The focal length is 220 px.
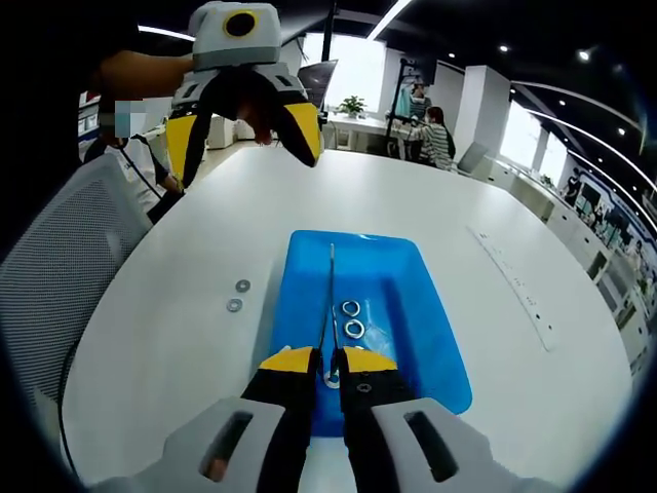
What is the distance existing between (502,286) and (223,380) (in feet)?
1.20

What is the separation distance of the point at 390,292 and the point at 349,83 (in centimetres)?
435.8

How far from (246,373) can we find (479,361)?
21.6cm

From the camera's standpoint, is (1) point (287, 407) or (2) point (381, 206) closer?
(1) point (287, 407)

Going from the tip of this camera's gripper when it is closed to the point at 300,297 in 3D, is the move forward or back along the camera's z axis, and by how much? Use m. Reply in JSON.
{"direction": "forward", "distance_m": 0.080}

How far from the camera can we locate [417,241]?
1.013 ft

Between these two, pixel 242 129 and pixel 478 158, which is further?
pixel 242 129

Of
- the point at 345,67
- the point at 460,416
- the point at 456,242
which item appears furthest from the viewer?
the point at 345,67

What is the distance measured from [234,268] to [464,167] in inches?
92.54

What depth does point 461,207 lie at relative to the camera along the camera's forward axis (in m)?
0.45

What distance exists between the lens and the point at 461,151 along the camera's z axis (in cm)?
319.8

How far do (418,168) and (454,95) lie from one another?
4.14 metres

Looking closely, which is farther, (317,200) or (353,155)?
(353,155)

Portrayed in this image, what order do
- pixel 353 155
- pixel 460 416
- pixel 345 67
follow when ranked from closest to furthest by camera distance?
pixel 460 416 < pixel 353 155 < pixel 345 67

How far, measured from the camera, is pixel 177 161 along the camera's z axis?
0.08 meters

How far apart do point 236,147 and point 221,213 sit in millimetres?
4142

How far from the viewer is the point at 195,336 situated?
0.15 meters

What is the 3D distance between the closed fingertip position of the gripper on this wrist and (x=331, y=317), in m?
0.06

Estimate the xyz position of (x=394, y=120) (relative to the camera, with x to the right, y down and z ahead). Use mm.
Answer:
(642, -1294, 1805)

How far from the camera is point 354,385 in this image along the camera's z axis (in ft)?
0.23

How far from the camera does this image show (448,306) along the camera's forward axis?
0.21m

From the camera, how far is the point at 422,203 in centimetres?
42.7

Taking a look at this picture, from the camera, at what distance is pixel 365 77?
3.09m

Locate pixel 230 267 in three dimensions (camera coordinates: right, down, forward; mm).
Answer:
(-112, 18, 226)

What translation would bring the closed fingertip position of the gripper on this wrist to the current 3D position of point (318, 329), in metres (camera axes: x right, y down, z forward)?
(-0.014, 0.006, 0.054)

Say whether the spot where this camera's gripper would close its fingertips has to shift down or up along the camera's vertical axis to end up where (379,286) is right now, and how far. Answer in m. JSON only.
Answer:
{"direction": "up", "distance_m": 0.024}

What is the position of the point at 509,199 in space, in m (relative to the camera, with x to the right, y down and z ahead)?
(0.759, -0.217, 0.665)
